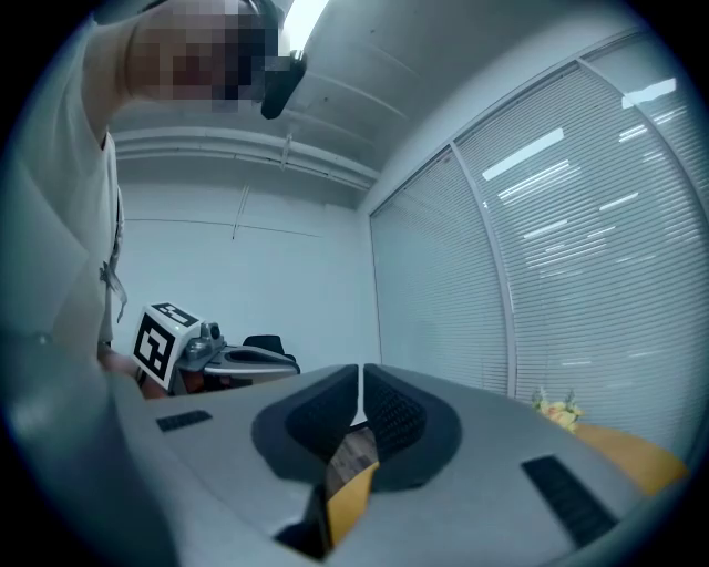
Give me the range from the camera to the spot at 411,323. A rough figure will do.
around 120 cm
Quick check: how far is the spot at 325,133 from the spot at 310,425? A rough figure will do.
around 262 cm
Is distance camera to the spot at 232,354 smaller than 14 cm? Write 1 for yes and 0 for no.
0
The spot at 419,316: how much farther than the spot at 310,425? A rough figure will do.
around 108 cm
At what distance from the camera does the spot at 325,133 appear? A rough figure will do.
around 172 cm
